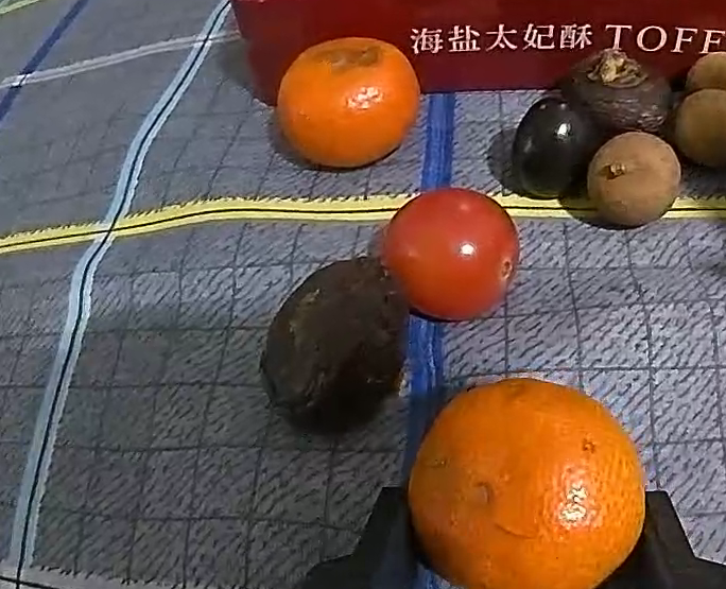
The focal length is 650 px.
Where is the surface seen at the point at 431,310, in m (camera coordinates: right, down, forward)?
(0.015, 0.004, 0.147)

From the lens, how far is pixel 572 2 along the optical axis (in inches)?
6.83

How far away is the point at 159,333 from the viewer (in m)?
0.170

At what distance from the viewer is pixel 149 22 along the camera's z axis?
11.30 inches

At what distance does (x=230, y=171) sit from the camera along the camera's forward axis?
202mm

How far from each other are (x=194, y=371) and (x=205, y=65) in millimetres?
143

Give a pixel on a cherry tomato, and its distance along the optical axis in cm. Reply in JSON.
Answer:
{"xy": [451, 253], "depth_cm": 14.0}

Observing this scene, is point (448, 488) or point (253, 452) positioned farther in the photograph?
point (253, 452)

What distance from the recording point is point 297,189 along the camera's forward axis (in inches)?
7.54

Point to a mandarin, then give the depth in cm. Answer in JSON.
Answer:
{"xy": [526, 490], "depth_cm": 9.4}

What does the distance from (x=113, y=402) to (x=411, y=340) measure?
79 millimetres

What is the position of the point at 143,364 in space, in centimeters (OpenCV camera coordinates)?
(-5.8, 1.7, 16.5)

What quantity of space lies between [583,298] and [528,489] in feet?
0.231

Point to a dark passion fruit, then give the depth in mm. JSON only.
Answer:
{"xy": [333, 344], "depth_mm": 130}

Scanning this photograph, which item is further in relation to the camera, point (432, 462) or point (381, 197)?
point (381, 197)

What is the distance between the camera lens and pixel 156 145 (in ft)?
0.722

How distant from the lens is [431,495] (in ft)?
0.338

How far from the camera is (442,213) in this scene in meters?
0.143

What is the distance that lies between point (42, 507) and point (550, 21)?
7.70 inches

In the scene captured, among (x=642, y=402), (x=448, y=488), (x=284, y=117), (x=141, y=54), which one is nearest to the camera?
(x=448, y=488)
